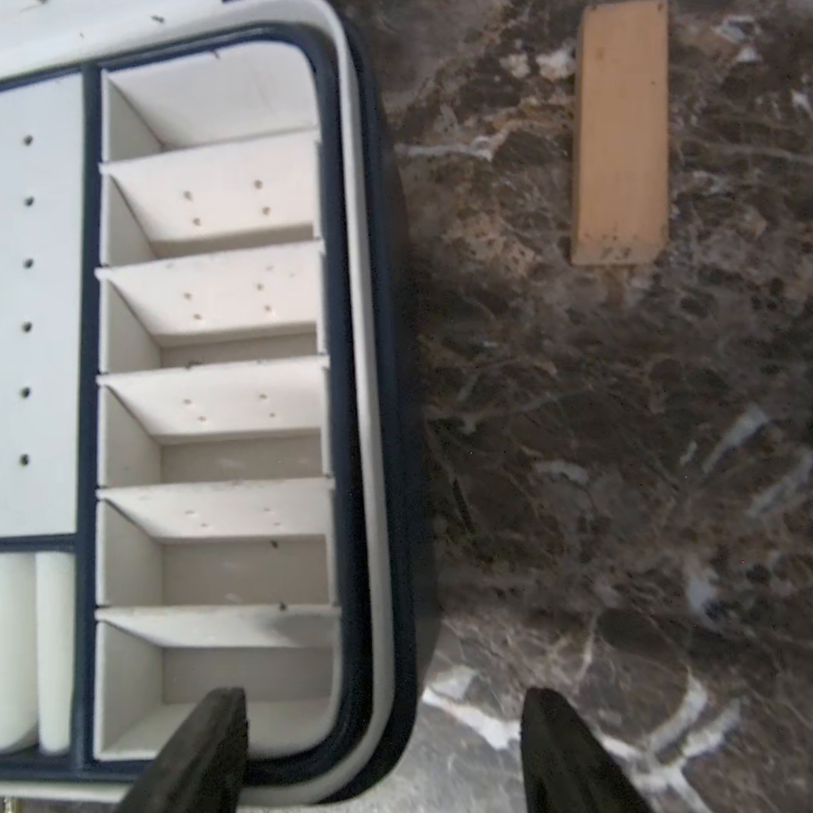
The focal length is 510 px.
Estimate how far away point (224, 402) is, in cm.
12.4
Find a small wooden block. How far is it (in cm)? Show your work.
Location: (623, 143)
Endpoints: (620, 3), (620, 263)
Apparent size = 263 - 3 = 260 px
Real size ≈ 7.6 cm
Distance = focal length · real size / apparent size = 510 · 7.6 / 260 = 14.9 cm
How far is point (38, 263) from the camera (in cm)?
13.0
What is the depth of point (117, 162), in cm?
12.7
